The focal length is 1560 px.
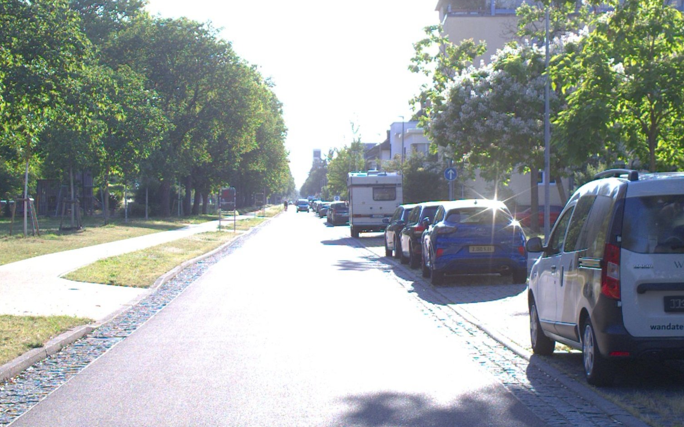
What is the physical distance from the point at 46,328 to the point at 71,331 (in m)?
0.70

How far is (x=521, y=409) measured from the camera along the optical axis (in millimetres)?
11847

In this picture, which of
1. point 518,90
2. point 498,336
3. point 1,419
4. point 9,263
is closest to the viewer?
point 1,419

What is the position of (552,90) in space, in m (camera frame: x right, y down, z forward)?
(6.30, -3.66, 46.59)

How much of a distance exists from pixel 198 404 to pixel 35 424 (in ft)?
4.55

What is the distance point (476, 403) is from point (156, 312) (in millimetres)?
10856

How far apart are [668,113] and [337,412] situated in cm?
2910

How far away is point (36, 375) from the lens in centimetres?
1423

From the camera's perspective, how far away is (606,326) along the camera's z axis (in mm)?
12688

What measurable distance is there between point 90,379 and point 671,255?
5.14m

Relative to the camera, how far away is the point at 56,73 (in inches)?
1543

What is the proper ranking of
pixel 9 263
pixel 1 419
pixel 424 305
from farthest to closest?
pixel 9 263
pixel 424 305
pixel 1 419

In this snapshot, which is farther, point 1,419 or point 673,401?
point 673,401

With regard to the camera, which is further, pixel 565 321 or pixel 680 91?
pixel 680 91

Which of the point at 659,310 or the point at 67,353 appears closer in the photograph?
the point at 659,310

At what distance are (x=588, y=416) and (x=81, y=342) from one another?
7.55m

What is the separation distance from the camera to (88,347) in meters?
17.0

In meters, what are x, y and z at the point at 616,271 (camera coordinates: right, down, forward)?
(2.21, 0.46, 12.57)

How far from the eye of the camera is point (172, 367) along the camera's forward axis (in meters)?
14.5

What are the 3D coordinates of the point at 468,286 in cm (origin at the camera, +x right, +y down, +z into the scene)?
(229, 132, 2819)

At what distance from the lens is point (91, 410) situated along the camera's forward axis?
1172 cm

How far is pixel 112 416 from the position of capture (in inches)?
440

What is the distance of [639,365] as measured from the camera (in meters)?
12.8
